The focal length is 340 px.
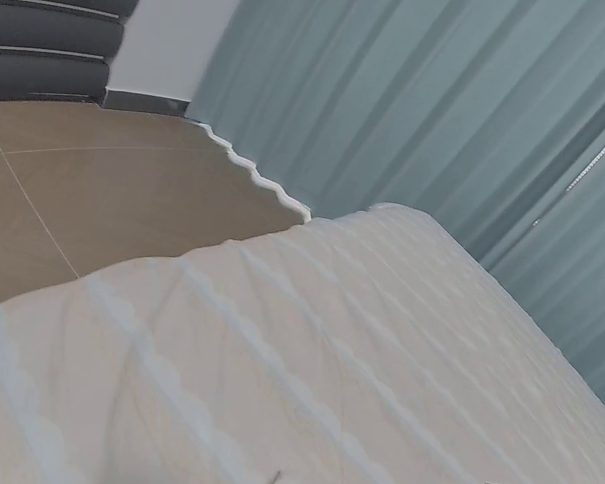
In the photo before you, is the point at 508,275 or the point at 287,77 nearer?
the point at 508,275

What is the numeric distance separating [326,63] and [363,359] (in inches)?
56.23

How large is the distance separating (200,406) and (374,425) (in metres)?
0.13

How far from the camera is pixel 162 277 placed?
0.813 ft

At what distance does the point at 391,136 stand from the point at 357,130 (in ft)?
0.49

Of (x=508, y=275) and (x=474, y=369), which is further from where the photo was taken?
(x=508, y=275)

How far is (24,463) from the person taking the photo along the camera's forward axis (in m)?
0.10

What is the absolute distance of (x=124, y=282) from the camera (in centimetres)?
22.6

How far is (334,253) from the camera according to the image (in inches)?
16.76

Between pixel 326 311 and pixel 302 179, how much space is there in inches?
51.40

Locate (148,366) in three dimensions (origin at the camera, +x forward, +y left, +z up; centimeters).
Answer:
(17.8, 8.9, -6.7)

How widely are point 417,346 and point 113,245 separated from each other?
0.77m

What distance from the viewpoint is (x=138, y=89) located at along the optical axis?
5.061 feet

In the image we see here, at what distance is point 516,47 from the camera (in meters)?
1.04

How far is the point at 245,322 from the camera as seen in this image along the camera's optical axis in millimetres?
249

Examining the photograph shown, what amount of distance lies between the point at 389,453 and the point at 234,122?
172.0cm

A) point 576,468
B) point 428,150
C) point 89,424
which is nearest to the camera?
point 89,424

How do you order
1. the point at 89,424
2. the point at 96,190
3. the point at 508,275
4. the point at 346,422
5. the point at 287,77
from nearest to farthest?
1. the point at 89,424
2. the point at 346,422
3. the point at 96,190
4. the point at 508,275
5. the point at 287,77

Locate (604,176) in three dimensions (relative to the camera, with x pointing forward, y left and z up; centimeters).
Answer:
(92.9, -99.3, 27.7)

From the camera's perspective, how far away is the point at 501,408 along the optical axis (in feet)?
1.14

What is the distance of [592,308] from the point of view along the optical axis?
3.237 ft

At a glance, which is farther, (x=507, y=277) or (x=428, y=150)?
(x=428, y=150)

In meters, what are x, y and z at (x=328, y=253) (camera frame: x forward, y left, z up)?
(0.420, -0.032, -0.013)
